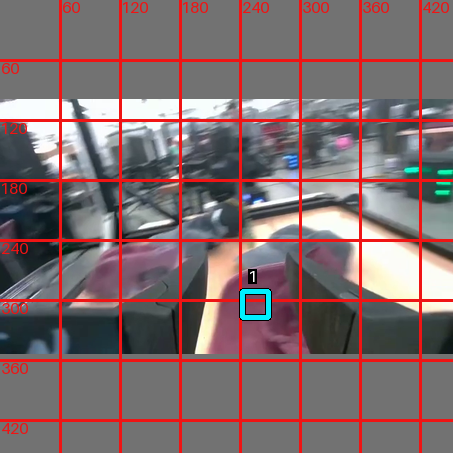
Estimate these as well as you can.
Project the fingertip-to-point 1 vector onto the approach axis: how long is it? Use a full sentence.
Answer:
In the pointing direction, the distance still to close between the jaws and point 1 is 17 centimeters.
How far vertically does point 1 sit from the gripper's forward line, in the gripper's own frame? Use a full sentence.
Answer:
In tool coordinates, the vertical delta from the gripper's pointing axis to point 1 is 16 centimeters down.
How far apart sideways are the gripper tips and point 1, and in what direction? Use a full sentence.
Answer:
To be in line with point 1, the fingertips should slide 3 centimeters to the right.
